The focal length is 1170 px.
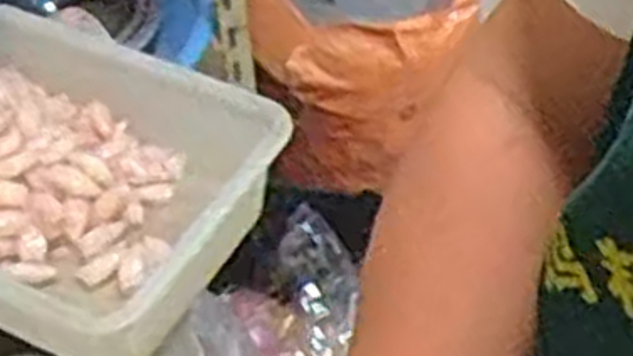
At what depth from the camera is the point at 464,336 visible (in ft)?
1.394

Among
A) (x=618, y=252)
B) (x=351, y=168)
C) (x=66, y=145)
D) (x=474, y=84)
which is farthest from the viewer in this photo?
(x=351, y=168)

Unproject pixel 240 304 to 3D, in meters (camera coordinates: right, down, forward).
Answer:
(-0.084, 0.141, 1.333)

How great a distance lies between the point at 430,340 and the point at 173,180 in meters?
0.458

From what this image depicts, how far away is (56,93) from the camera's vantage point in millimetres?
885

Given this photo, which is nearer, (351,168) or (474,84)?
(474,84)

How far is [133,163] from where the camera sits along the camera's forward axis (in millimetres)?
849

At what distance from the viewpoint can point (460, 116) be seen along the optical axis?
41.7cm

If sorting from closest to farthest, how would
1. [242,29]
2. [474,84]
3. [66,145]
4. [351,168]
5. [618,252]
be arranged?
[618,252] → [474,84] → [66,145] → [242,29] → [351,168]

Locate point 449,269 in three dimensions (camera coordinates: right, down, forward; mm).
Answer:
(47, 32, 419)

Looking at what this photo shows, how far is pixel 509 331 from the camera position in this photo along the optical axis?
427mm

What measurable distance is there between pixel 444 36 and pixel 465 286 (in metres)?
0.981

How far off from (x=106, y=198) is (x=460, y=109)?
1.492ft

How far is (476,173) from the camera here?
0.416 meters

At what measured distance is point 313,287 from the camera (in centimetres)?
126.9

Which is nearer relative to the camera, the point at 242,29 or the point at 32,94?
the point at 32,94

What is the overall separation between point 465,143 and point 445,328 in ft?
0.218

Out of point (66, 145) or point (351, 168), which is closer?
point (66, 145)

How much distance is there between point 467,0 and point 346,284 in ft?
1.200

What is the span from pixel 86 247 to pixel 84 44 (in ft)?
0.530

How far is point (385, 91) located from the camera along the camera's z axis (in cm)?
138.7

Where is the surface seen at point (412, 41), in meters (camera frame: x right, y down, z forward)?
(0.112, -0.160, 1.364)

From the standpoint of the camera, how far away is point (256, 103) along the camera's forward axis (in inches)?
31.81
